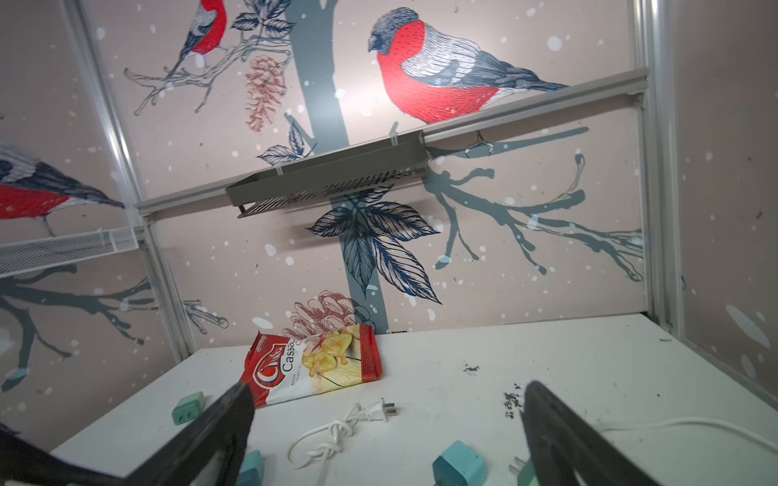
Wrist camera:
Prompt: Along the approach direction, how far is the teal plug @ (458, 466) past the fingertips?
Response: about 10.0 centimetres

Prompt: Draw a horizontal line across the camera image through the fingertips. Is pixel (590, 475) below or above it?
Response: below

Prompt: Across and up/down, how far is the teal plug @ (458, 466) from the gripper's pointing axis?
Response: right by 7.9 centimetres and down by 25.8 centimetres

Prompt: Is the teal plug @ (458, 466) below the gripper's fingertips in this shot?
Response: yes

